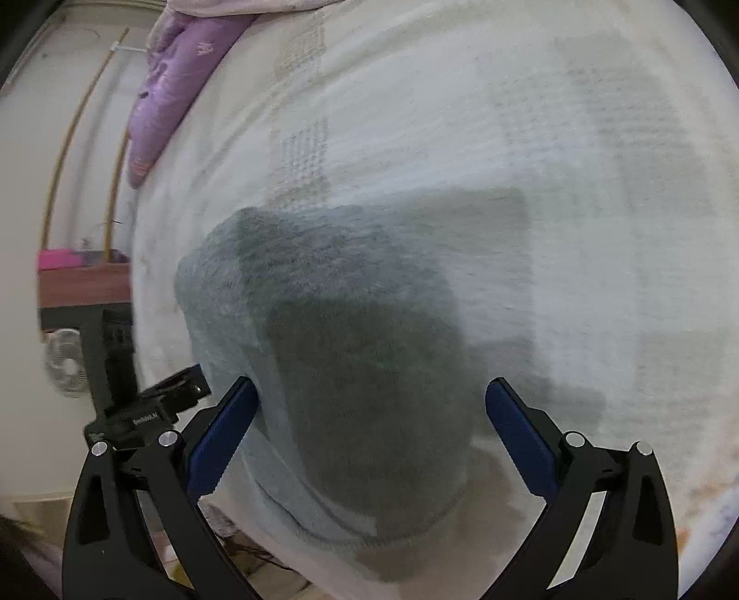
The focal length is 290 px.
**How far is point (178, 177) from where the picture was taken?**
It's roughly 35.7 cm from the lens.

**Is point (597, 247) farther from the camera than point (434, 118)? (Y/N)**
N

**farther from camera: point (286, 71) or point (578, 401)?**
Point (286, 71) is the more distant one.

